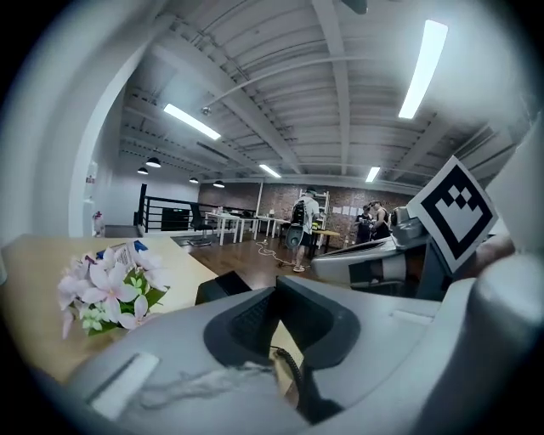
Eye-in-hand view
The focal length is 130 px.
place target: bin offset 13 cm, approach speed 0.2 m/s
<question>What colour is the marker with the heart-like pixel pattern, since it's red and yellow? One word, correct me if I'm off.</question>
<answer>Black-and-white</answer>
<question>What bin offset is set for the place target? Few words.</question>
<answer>13 cm</answer>
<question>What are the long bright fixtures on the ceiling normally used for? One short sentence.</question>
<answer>They're used to light up the room.</answer>
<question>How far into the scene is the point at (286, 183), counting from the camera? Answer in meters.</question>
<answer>About 5.27 m.</answer>
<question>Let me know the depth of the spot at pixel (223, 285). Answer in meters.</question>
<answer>About 0.28 m.</answer>
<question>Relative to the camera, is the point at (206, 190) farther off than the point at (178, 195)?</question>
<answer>Yes.</answer>
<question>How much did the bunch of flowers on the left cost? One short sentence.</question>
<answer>I can't tell the price from a photo.</answer>
